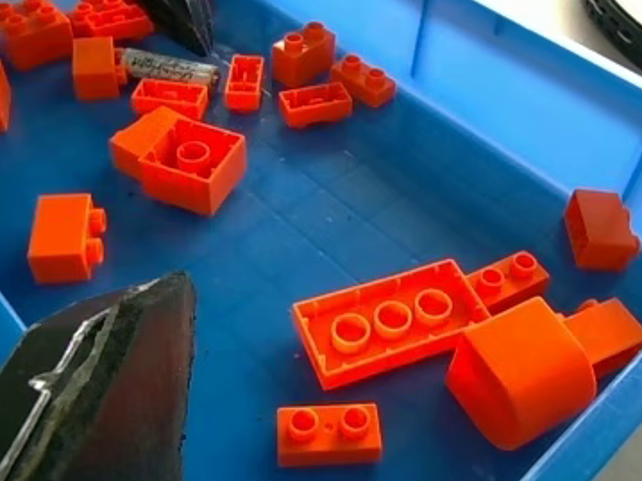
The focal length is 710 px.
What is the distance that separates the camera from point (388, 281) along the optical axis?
23.7cm

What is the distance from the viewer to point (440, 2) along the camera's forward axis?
0.983 feet

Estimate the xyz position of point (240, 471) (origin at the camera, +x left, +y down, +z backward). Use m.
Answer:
(0.023, 0.066, -0.202)

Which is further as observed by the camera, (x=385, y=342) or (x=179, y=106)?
(x=179, y=106)

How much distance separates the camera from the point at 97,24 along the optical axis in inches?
13.45

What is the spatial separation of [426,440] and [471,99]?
0.162 metres

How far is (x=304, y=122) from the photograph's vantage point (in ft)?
1.009

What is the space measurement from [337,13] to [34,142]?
15.4 cm

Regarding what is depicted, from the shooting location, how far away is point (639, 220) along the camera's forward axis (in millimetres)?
269

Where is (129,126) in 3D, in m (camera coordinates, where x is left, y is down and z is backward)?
(0.076, -0.046, -0.282)

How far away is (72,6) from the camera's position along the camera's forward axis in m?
0.359

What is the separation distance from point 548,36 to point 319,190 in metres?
0.109

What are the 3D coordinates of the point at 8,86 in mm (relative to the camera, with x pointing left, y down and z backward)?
(137, -67, -311)

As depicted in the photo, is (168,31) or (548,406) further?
(168,31)

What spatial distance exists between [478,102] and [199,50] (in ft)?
0.448

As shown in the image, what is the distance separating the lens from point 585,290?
0.836ft

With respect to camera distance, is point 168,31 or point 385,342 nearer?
point 385,342

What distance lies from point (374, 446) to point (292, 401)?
0.031 metres

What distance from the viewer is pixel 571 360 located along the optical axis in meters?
0.201

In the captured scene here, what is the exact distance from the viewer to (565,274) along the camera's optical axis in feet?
0.852

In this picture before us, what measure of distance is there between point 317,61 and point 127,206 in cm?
11.6
